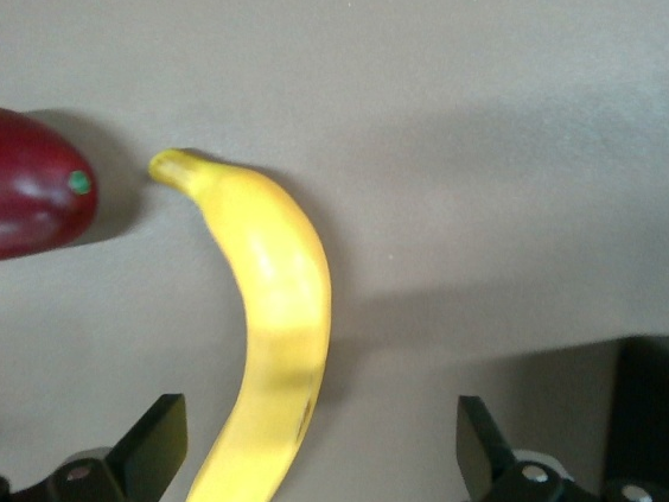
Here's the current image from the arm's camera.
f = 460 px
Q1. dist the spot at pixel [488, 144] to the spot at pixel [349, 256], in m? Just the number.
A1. 0.082

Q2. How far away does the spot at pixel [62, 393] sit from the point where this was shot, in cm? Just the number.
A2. 24.3

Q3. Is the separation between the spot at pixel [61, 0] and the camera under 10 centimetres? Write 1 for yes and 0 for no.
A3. 0

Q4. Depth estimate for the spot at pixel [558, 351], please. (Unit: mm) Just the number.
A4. 222

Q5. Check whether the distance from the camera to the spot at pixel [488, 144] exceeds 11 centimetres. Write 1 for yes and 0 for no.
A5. 1

